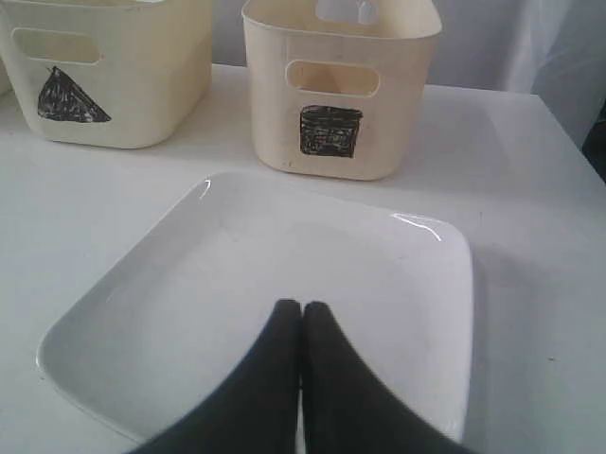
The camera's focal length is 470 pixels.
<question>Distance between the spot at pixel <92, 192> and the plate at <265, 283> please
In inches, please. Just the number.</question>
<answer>8.2</answer>
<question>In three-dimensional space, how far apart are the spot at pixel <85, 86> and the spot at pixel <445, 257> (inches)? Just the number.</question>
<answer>14.6</answer>
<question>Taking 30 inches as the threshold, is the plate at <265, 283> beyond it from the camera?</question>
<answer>No.</answer>
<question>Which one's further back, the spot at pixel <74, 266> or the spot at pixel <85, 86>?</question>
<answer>spot at pixel <85, 86></answer>
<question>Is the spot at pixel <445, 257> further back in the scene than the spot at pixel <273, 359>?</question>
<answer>Yes.</answer>
